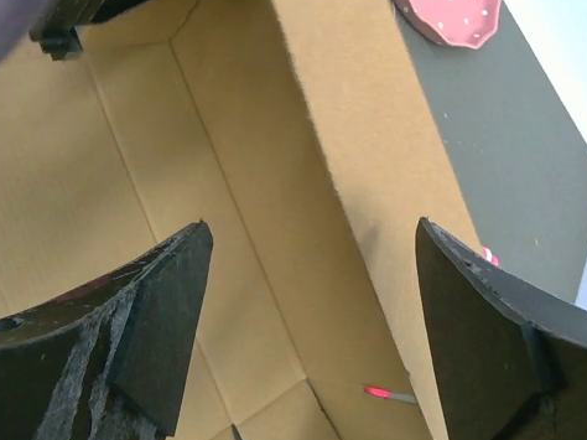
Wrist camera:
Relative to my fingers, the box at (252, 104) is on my left.
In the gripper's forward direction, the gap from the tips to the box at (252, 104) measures 4.9 inches.
